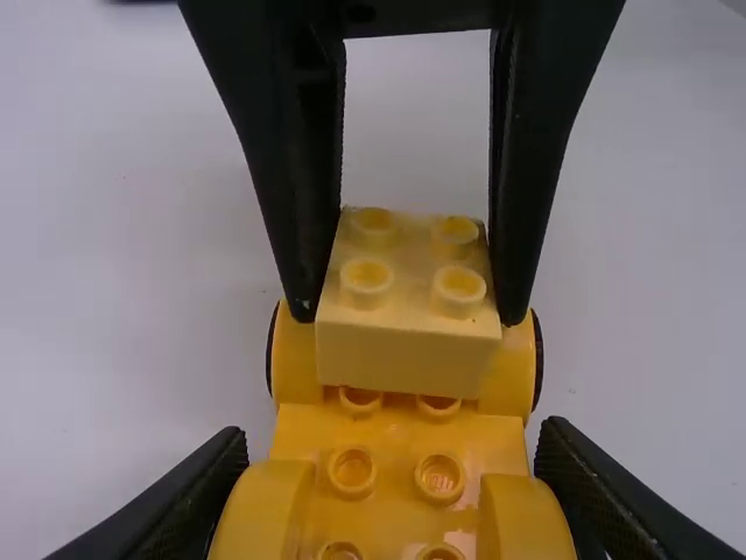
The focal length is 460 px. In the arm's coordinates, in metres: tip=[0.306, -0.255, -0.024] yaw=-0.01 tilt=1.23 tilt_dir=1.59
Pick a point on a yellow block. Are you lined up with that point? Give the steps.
Yellow block: at (408, 321)
Spot straight below the gripper: (385, 449)
Gap right in the picture ≈ 0.006 m
Gap up in the picture ≈ 0.009 m
Picture right, in the arm's axes = (cos(yaw), sin(yaw)) = (cos(-0.01), sin(-0.01)) = (1.000, -0.010)
Picture up, in the arm's axes = (-sin(yaw), cos(yaw)) = (0.010, 1.000)
Move = gap right * picture right + gap up * picture up = 0.006 * (1.000, -0.010) + 0.009 * (0.010, 1.000) = (0.006, 0.009) m
Goal = tip + move = (0.306, -0.255) + (0.006, 0.009) = (0.312, -0.246) m
Length of the move = sqrt(0.006^2 + 0.009^2) = 0.011 m
Lined up (within 0.02 m)? 0.011 < 0.02, so yes
